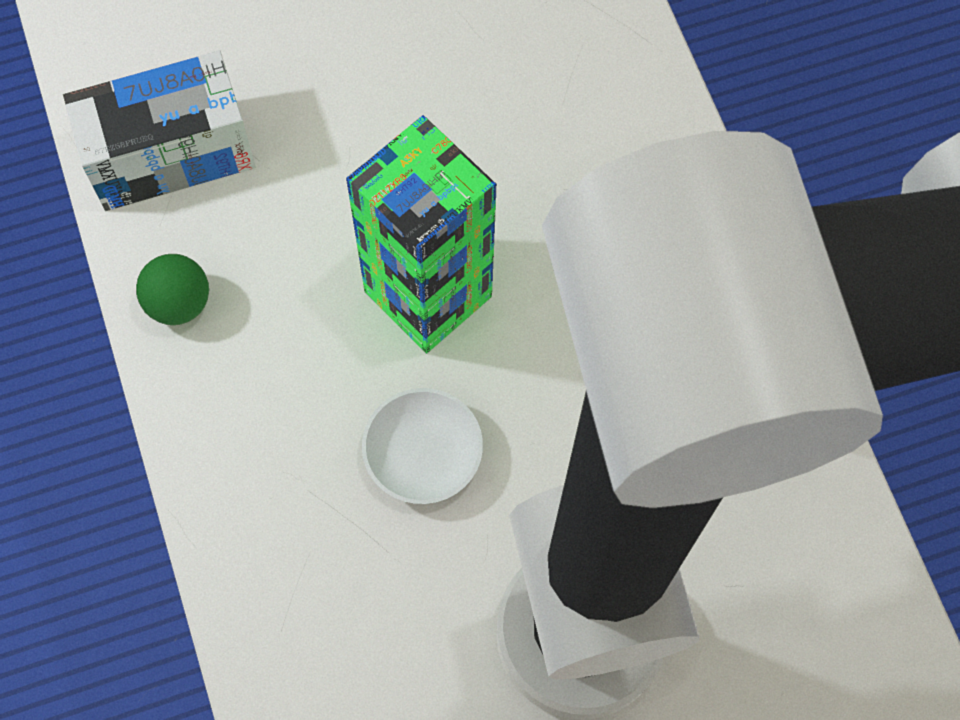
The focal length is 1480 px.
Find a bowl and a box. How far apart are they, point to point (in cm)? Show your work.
Bowl: at (422, 445), depth: about 112.5 cm
Box: at (159, 130), depth: about 113.3 cm
Gap across the image: about 31.4 cm
Depth gap = 113.3 - 112.5 = 0.8 cm
Total distance = sqrt(gap across the image^2 + depth gap^2) = sqrt(31.4^2 + 0.8^2) = 31.4 cm
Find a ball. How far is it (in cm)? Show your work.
Pixel: (172, 289)
Edges: (136, 289), (208, 289)
Span in pixels = 208 - 136 = 72 px
Physical span: about 5.4 cm
Depth = focal length * physical span / span in pixels = 1480 * 5.4 / 72 = 111.0 cm
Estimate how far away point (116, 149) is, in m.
1.13
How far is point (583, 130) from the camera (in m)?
1.23
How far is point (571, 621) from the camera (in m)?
0.85
